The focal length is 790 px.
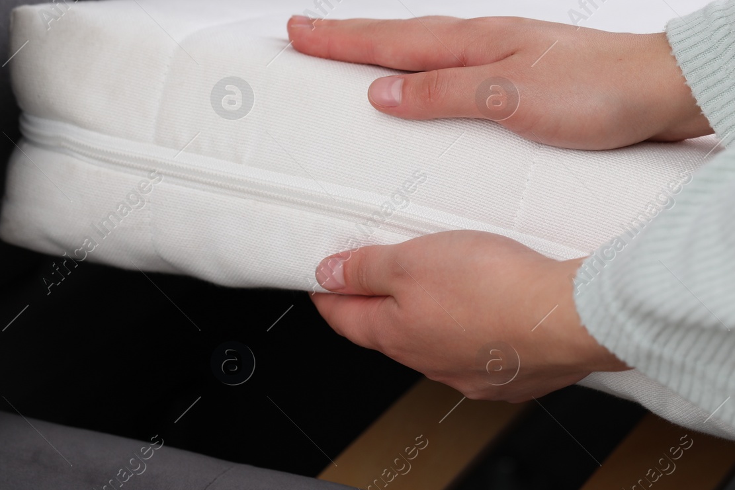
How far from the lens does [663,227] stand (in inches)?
14.1

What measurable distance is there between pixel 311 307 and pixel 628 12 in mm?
388

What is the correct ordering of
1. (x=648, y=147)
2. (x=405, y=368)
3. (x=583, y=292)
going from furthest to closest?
1. (x=405, y=368)
2. (x=648, y=147)
3. (x=583, y=292)

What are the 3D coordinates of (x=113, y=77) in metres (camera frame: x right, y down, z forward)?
(-0.15, -0.10, 0.47)

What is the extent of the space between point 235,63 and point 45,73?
0.12m

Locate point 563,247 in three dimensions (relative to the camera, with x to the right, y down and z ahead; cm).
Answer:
(10, 0, 42)

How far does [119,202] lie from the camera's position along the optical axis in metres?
0.47

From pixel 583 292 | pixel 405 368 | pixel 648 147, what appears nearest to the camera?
pixel 583 292

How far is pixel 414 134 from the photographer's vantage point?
431mm

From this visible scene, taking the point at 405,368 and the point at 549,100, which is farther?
the point at 405,368

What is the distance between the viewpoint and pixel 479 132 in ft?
1.41

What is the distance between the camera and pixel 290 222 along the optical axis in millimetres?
440

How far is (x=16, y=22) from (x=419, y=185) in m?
0.28

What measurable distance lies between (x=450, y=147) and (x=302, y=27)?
0.12 meters

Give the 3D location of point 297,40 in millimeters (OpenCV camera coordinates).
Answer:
(-41, -120, 464)

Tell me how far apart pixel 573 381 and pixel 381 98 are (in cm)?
19

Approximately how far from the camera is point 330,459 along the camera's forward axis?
781mm

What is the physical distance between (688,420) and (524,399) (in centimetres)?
9

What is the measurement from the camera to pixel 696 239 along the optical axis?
13.9 inches

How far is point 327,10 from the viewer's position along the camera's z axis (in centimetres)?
59

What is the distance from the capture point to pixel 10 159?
1.70 feet

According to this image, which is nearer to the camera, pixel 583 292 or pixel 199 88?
pixel 583 292
